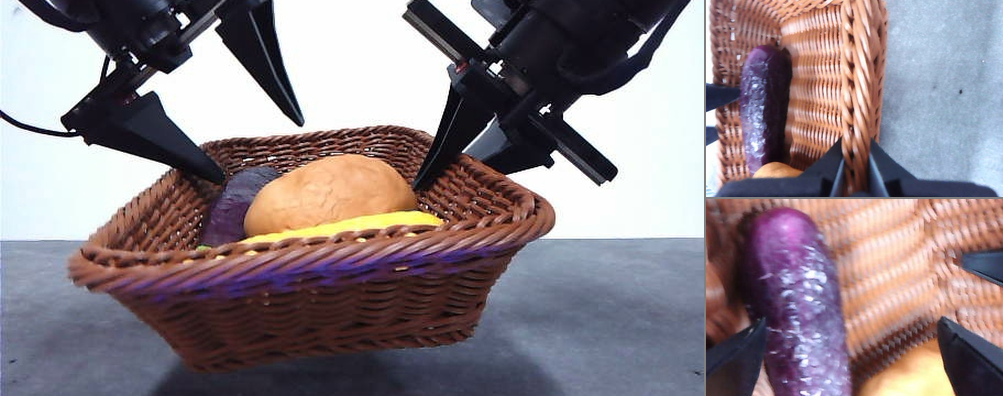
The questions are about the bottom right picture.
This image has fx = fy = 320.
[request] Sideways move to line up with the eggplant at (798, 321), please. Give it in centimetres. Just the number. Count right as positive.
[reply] -2.4
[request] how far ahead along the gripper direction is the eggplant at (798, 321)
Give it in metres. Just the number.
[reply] 0.008
